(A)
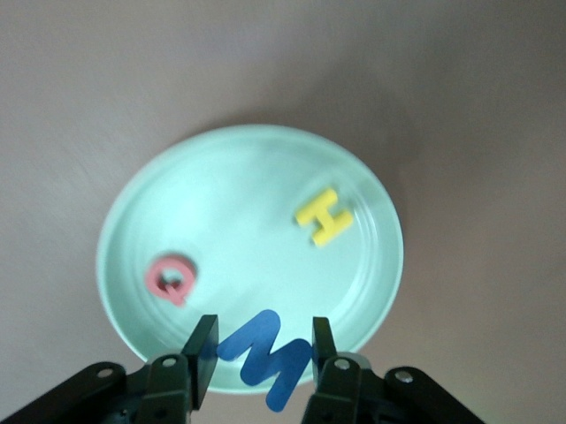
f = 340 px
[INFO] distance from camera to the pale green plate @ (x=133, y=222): 21.1 centimeters
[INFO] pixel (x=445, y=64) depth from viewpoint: 21.9 centimeters
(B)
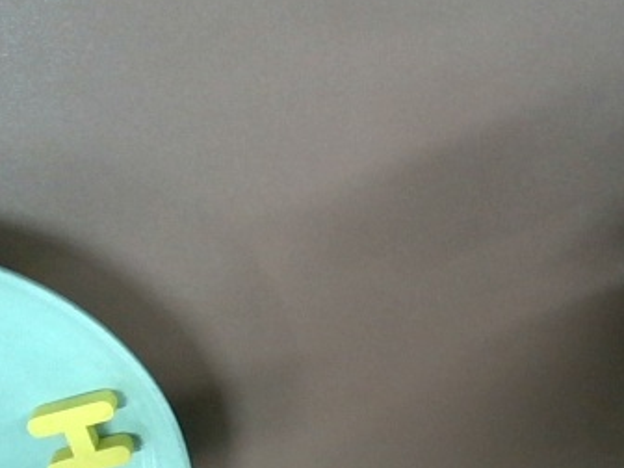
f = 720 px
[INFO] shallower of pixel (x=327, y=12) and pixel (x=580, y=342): Pixel (x=327, y=12)
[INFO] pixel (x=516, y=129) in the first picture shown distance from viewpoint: 24.5 centimeters
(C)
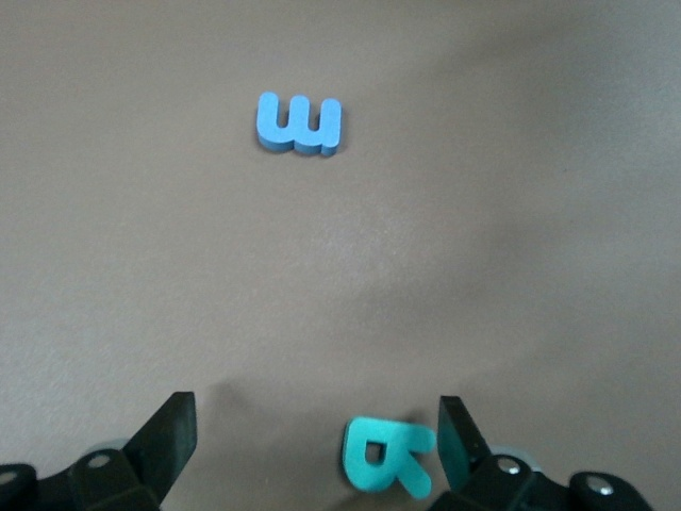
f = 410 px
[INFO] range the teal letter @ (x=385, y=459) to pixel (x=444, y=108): 15.7 centimeters
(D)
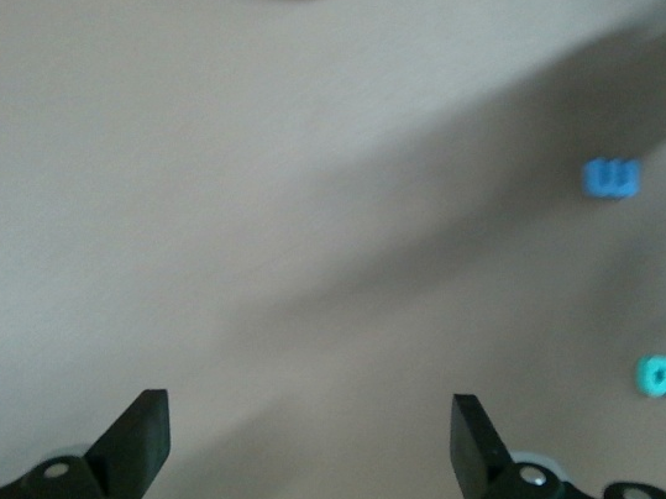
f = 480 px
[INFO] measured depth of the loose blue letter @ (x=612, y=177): 31.4 centimeters
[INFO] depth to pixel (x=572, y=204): 31.5 centimeters
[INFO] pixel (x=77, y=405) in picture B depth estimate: 28.0 centimeters
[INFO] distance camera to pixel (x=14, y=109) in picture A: 19.2 centimeters
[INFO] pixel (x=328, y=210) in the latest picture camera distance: 27.7 centimeters
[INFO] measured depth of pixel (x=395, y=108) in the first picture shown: 22.5 centimeters
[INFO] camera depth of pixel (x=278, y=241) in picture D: 27.1 centimeters
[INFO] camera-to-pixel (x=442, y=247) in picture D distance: 29.4 centimeters
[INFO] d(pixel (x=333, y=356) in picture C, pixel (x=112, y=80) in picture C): 15.4 centimeters
